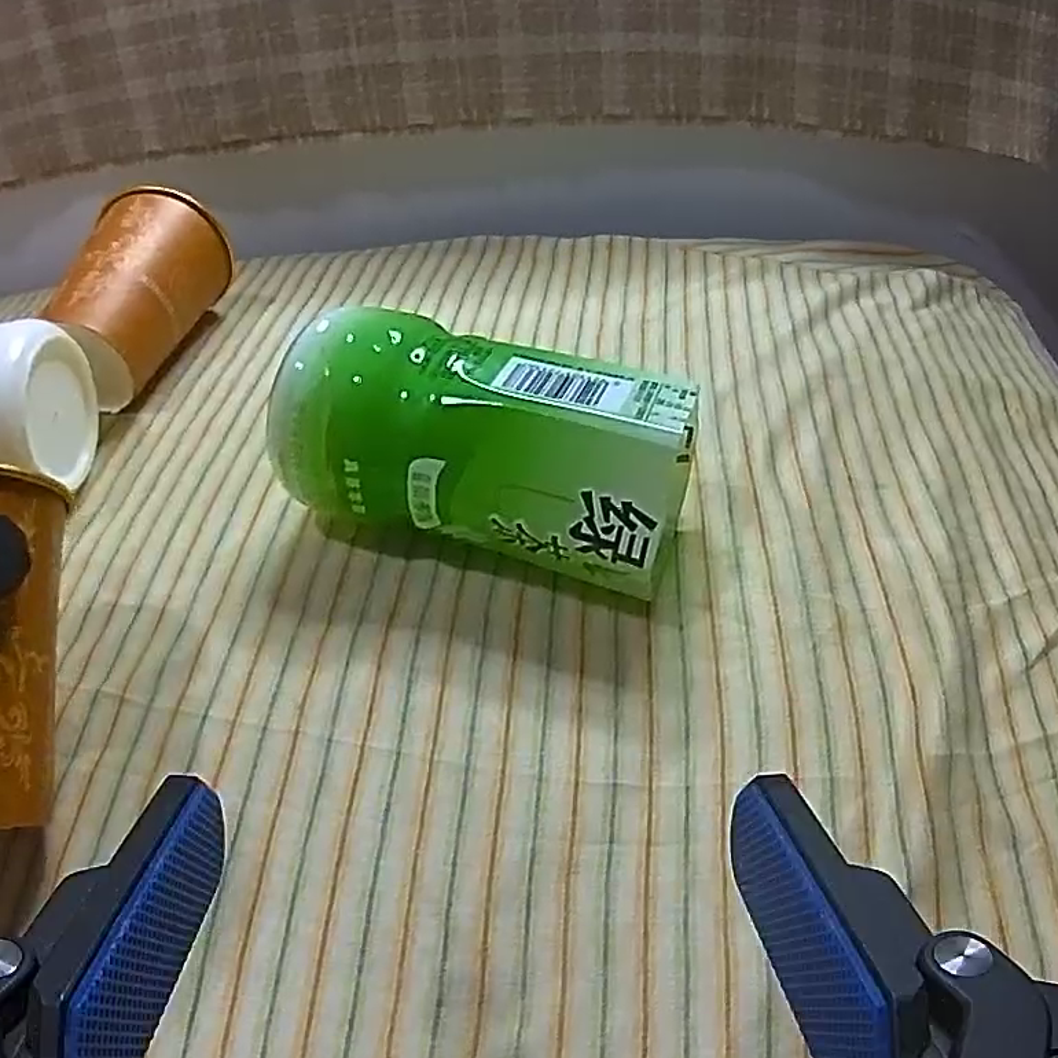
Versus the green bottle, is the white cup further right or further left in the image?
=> Left.
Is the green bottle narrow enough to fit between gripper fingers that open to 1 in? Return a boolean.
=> False
